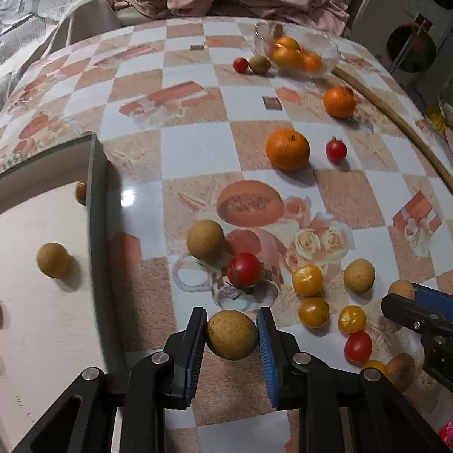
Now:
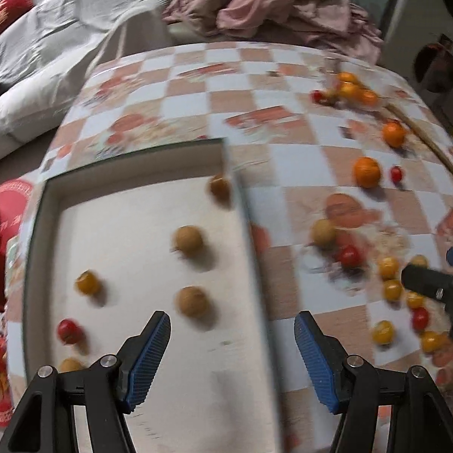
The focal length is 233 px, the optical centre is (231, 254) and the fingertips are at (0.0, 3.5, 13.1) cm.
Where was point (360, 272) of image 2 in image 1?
[263, 289]
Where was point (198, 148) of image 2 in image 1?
[71, 149]
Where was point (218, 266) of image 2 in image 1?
[82, 286]
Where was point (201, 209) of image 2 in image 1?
[70, 221]
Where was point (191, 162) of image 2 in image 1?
[66, 166]
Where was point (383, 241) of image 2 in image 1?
[306, 242]
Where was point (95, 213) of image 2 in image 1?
out of view
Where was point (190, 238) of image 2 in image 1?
[46, 258]
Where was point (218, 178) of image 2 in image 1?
[82, 184]
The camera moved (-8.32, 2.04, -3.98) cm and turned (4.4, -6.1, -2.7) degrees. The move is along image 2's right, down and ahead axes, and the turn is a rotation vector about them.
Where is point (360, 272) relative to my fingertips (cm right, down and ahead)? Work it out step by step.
In image 1: (263, 289)
Lens distortion: too large to triangulate
Depth ≈ 19.6 cm
Right of the camera ≈ 12.1 cm
Down from the camera ≈ 1.8 cm
From the fingertips = (right, down, depth) − fingertips = (12.1, 1.8, 19.6) − (0.0, 3.5, 13.1) = (12.1, -1.7, 6.5) cm
Would closing now pinch that exact spot? no
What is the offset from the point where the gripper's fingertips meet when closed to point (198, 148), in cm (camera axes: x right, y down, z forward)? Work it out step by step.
In image 1: (71, 149)
Lens distortion: too large to triangulate
Depth ≈ 20.9 cm
Right of the camera ≈ -3.2 cm
Down from the camera ≈ -10.3 cm
From the fingertips = (right, down, depth) − fingertips = (-3.2, -10.3, 20.9) − (0.0, 3.5, 13.1) = (-3.2, -13.8, 7.8) cm
Would closing now pinch that exact spot? no
